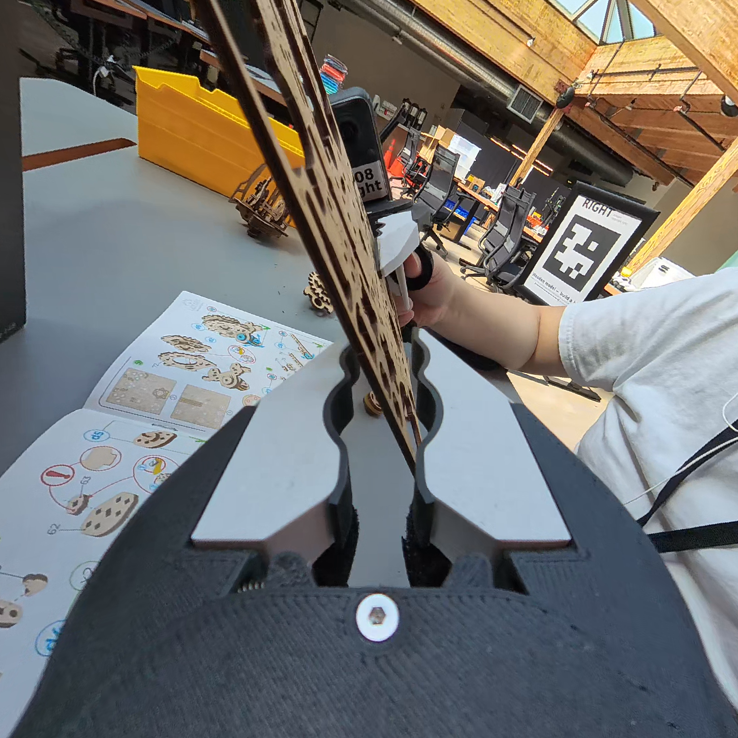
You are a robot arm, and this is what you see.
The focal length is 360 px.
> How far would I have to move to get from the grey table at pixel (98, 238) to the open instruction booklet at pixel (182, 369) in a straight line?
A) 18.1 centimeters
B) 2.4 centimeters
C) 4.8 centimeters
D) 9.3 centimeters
A
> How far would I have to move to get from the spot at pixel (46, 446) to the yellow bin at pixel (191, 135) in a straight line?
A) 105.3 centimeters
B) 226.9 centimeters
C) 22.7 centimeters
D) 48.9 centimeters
D
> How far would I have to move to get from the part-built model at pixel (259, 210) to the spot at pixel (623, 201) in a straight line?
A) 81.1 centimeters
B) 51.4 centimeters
A
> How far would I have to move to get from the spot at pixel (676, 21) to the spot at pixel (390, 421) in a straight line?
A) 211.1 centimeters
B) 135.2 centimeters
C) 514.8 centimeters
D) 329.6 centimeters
C
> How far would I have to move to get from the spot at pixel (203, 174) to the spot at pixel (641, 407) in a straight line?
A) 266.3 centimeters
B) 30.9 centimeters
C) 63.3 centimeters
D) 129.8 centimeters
C
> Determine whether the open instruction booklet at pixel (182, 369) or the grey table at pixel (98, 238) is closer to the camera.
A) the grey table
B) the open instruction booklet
B
